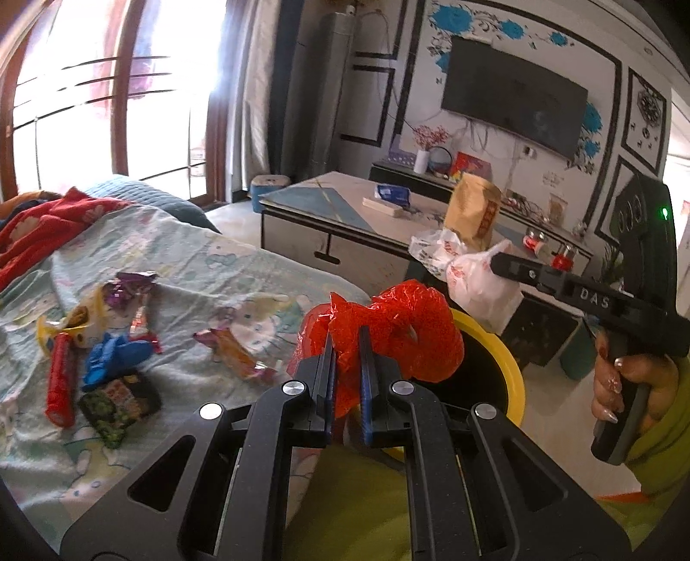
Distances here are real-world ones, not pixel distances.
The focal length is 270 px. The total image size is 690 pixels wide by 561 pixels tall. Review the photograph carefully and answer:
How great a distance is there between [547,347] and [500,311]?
89.9cm

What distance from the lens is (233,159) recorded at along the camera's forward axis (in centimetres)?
183.2

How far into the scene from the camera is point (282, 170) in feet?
7.134

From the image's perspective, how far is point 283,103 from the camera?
1.849m

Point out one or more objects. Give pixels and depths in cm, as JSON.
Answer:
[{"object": "crumpled red plastic bag", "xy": [397, 332], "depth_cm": 14.3}, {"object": "bed sheet", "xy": [215, 268], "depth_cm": 33.8}, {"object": "yellow-rimmed bin", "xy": [512, 367], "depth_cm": 33.6}]

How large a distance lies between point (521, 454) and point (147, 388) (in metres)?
0.249

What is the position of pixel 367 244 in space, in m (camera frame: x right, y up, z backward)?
(0.076, 0.104, -0.891)

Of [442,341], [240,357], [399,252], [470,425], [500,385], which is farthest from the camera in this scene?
[399,252]

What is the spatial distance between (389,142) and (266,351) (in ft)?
8.072

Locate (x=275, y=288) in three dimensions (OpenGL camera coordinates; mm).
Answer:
(-87, -17, -323)

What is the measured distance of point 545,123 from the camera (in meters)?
1.445

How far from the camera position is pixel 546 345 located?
77.6cm

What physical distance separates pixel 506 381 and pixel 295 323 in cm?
32.6

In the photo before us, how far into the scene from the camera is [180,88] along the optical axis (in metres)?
1.247

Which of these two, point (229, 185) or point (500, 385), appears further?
point (229, 185)

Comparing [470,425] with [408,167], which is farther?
[408,167]

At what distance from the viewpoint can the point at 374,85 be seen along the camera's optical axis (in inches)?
79.78

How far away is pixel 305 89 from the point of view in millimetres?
1911
